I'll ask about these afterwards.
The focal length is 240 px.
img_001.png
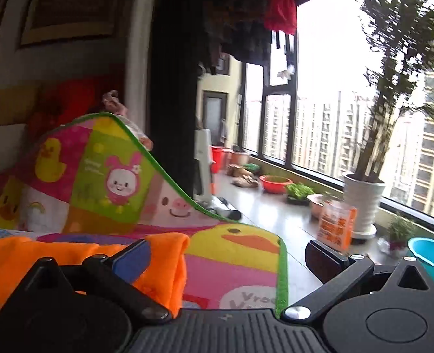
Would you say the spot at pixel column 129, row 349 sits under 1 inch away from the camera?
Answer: no
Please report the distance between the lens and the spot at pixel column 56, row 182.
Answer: 18 inches
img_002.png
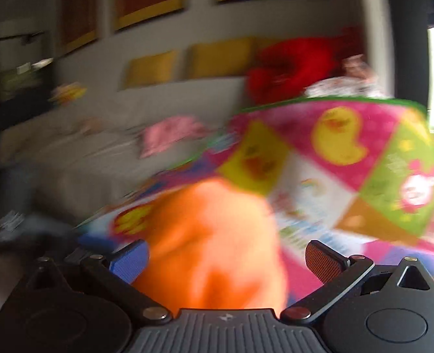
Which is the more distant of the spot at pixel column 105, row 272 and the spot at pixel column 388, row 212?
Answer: the spot at pixel column 388, row 212
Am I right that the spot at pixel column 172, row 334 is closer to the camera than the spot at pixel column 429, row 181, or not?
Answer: yes
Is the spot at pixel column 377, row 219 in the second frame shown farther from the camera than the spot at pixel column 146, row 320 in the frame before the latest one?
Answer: yes
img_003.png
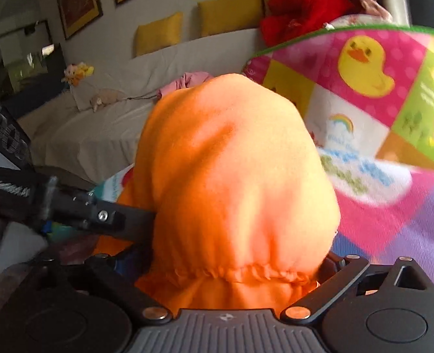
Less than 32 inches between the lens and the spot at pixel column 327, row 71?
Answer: yes
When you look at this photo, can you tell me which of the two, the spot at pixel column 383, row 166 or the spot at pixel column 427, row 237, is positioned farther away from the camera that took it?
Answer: the spot at pixel column 383, row 166
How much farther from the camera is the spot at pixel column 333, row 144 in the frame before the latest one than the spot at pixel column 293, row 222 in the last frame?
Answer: 14 inches
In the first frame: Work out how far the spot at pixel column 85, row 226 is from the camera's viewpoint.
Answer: 18 inches
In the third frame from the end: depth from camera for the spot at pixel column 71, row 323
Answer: 2 inches
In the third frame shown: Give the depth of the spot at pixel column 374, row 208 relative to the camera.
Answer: 7 inches
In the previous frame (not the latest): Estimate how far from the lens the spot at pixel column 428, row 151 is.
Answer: 14 inches
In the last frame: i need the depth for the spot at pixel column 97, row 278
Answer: 3 inches
